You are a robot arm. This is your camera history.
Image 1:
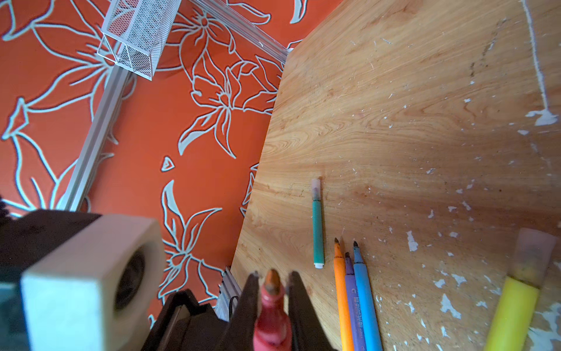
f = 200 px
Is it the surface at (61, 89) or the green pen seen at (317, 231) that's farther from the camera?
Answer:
The surface at (61, 89).
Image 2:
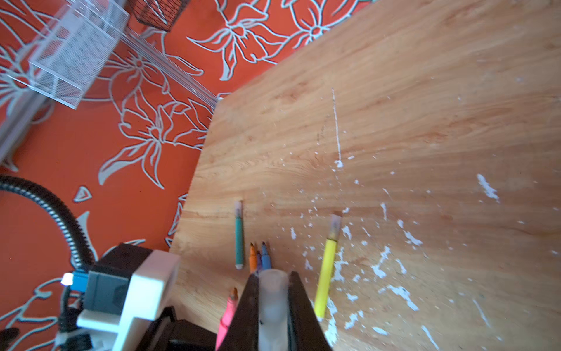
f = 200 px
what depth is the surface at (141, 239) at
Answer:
~61.8 cm.
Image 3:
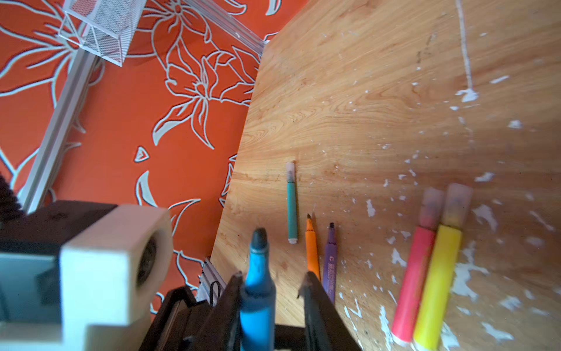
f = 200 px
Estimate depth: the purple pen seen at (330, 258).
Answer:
~25.1 cm.
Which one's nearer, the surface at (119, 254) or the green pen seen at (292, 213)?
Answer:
The surface at (119, 254).
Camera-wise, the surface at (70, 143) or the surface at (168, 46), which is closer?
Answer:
The surface at (70, 143).
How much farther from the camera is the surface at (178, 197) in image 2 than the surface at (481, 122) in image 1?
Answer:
53.0 cm.
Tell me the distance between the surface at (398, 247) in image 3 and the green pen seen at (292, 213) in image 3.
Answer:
~16.6 cm.
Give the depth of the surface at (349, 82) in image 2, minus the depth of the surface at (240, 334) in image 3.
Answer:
31.2 cm.
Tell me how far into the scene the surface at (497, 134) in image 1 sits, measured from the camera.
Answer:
~17.6 cm.
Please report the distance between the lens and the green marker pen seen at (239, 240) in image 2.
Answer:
~41.9 cm.
